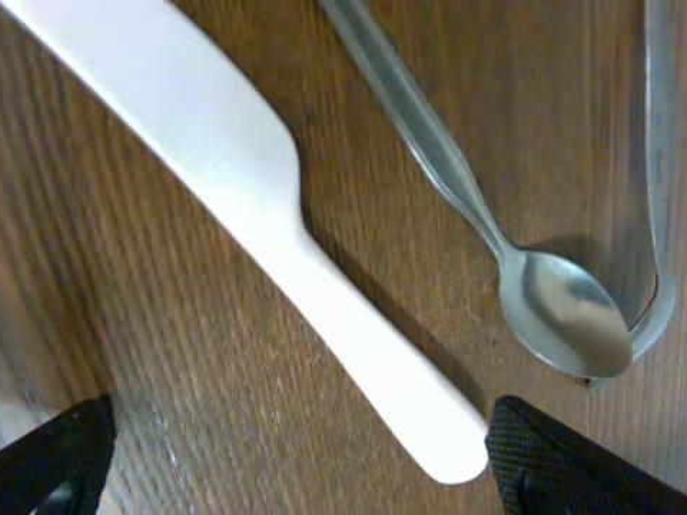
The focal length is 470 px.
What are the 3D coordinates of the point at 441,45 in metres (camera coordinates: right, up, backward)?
(0.022, 0.048, -0.108)

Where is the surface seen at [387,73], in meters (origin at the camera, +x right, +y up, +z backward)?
(0.009, 0.040, -0.103)

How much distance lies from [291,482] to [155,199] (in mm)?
80

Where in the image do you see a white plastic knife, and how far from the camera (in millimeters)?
(256, 185), 96 millimeters

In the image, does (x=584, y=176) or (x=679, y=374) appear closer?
(x=584, y=176)

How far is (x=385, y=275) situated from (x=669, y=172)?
103mm

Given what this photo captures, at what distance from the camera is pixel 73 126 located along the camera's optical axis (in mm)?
80

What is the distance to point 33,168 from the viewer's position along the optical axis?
78mm

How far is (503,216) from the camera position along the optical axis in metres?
0.128

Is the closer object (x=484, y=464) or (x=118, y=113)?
(x=118, y=113)

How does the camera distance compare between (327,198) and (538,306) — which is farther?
(538,306)

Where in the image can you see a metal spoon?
[567, 308]

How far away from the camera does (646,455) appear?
0.627 ft

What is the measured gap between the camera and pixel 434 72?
10.9cm

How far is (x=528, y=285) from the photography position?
136 mm

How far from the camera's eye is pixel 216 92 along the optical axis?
0.290 feet

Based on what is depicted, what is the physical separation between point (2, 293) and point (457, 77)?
10.7 cm

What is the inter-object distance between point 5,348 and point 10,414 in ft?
0.046

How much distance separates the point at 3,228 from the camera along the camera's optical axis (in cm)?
7.8
